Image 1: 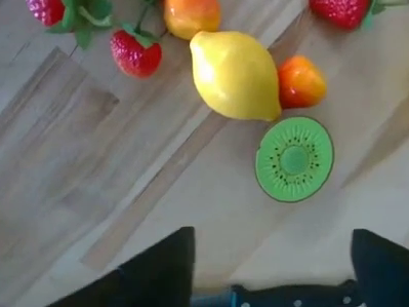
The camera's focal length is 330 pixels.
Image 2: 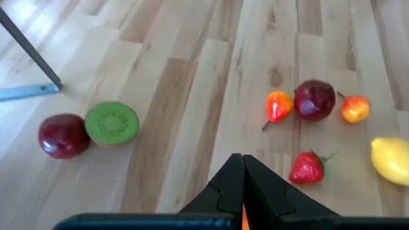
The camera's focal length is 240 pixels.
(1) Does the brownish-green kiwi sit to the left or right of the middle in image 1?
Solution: right
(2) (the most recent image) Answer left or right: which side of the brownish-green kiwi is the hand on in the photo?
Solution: right
